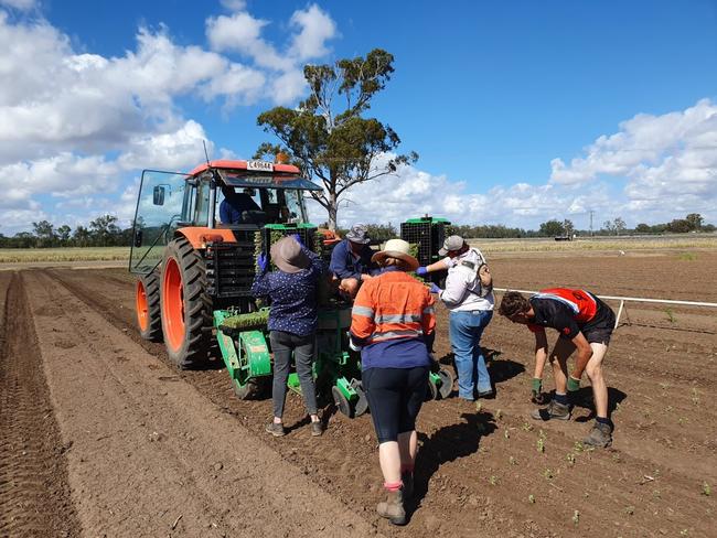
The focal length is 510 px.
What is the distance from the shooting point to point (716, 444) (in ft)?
13.0

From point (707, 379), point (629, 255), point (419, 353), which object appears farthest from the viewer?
point (629, 255)

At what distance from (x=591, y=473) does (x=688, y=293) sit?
1112 centimetres

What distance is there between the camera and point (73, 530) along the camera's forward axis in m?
2.98

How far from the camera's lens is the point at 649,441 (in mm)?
4043

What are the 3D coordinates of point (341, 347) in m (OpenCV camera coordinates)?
(-0.17, 0.80, 5.19)

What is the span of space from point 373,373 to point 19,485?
2585 mm

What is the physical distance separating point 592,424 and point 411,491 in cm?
204

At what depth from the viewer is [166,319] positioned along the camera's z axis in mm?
6938

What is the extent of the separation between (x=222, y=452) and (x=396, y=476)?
5.31ft

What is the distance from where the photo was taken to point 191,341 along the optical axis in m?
5.94

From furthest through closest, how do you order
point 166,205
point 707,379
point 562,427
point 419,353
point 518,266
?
point 518,266, point 166,205, point 707,379, point 562,427, point 419,353

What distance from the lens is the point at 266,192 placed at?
7.20 meters

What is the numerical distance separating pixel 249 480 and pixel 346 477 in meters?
0.67

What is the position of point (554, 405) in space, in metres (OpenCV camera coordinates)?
(1.73, 1.20, 4.55)

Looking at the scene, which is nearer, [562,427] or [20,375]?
[562,427]

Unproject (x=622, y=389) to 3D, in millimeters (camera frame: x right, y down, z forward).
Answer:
(2731, 1249, 5316)

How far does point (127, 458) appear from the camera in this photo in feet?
12.9

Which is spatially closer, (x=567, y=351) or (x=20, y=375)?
(x=567, y=351)

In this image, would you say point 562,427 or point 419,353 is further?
point 562,427

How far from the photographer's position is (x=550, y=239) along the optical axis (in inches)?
2876

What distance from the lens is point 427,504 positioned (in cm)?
322

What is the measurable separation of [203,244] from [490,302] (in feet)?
10.7
